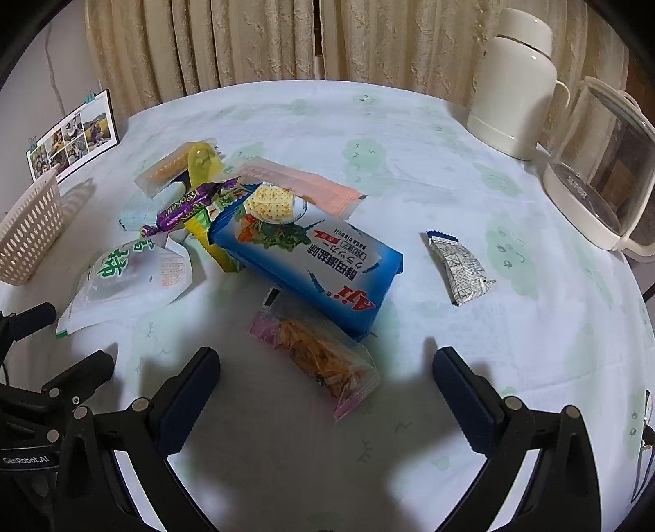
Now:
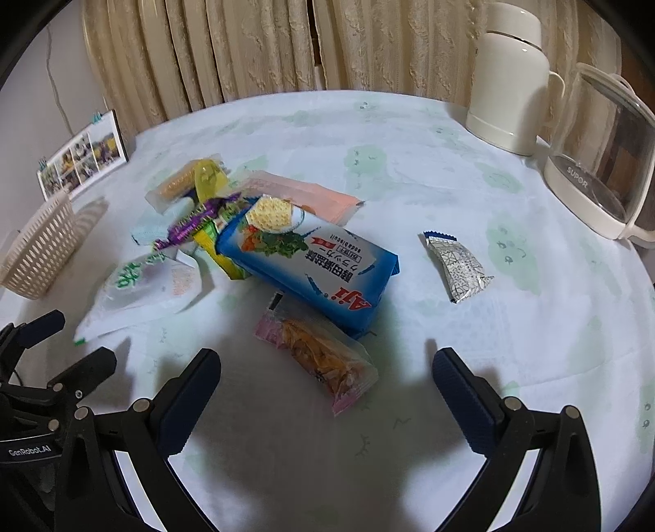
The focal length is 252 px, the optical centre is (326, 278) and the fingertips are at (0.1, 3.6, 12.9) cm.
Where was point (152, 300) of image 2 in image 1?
[139, 291]
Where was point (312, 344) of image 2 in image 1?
[313, 346]
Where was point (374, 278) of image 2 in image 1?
[379, 277]
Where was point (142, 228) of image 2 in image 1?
[130, 213]
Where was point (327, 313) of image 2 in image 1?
[329, 313]
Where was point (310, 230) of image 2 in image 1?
[313, 222]
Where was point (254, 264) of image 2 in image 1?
[251, 256]
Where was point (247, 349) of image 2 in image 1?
[241, 349]
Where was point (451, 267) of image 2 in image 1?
[454, 269]
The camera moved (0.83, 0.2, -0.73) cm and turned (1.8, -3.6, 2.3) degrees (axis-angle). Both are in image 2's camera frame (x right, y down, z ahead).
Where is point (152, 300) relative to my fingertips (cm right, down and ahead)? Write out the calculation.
Same point in image 1: (139, 291)
Lens distortion: too large to triangulate
Estimated depth ≈ 12.3 cm
Right of the camera ≈ -10.3 cm
Down from the camera ≈ 1.3 cm
Offset = (right, down, depth) - fingertips = (-10.3, 1.3, 12.3) - (0.1, 3.6, 12.9) = (-10.4, -2.3, -0.6) cm
Between the fingers? no
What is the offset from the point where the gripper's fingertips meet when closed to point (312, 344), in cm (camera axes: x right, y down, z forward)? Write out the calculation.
Same point in image 1: (313, 346)
Lens distortion: small
Corrected for the turn = (313, 346) rotated by (-1.8, 3.6, -2.3) degrees = (332, 355)
Parallax in x = 332 - 312 = 20 px
Pixels from centre = 332 - 326 = 6 px
Depth = (focal length * move right - pixels from centre * move ahead) / parallax = (252 * 0.83 - 6 * (-0.73)) / 20 = (209.16 - (-4.38)) / 20 = 213.54 / 20 = 10.7 cm
Right of the camera = (x - centre x) * depth / focal length = (312 - 326) * 10.7 / 252 = -0.6 cm
Down from the camera = (y - centre y) * depth / focal length = (344 - 278) * 10.7 / 252 = 2.8 cm
Offset = (right, down, depth) - fingertips = (-0.6, 2.8, 10.7) - (0.1, 3.6, 12.9) = (-0.7, -0.8, -2.2) cm
Between the fingers? maybe
